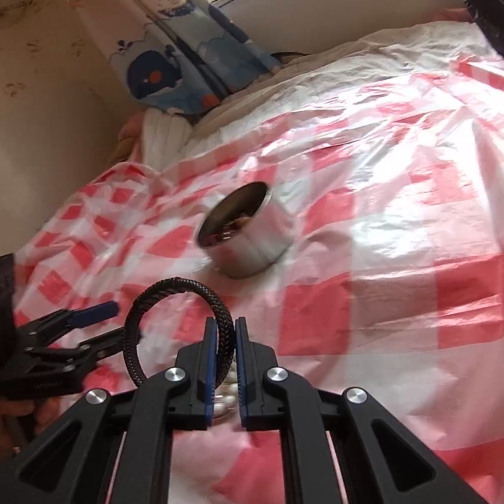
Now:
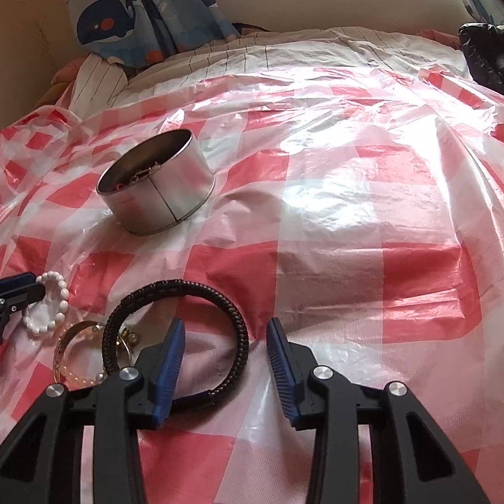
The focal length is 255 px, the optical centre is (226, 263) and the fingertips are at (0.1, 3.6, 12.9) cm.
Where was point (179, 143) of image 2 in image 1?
[259, 193]
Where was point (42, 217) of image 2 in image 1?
[144, 268]
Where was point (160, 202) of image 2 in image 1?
[253, 250]
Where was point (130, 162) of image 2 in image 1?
[219, 214]
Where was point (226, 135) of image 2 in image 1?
[298, 178]
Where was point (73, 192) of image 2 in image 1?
[170, 243]
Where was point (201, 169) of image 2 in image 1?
[283, 216]
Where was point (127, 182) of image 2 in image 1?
[220, 232]
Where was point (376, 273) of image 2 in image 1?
[430, 288]
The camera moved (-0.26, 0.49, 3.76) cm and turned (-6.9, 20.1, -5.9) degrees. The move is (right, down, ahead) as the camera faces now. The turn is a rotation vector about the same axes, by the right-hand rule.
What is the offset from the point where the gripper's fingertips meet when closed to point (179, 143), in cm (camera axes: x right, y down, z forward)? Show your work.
Same point in image 1: (259, 193)
Lens distortion: too large to triangulate
Depth by eye ≈ 22.2 cm
Right of the camera ≈ -4.5 cm
Down from the camera ≈ -11.6 cm
From the fingertips = (right, down, depth) - fingertips = (-4.5, -11.6, 22.2) - (0.1, 3.6, 12.9) = (-4.6, -15.2, 9.3) cm
Would closing now pinch that exact spot? no
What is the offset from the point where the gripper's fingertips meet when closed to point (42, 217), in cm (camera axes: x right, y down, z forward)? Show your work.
Same point in image 1: (144, 268)
Lens distortion: too large to triangulate
Depth by eye ≈ 22.4 cm
Right of the camera ≈ -20.4 cm
Down from the camera ≈ -5.1 cm
From the fingertips = (right, down, depth) - fingertips = (-20.4, -5.1, 22.4) - (0.1, 3.6, 12.9) = (-20.5, -8.7, 9.5) cm
Would closing now pinch that exact spot? no
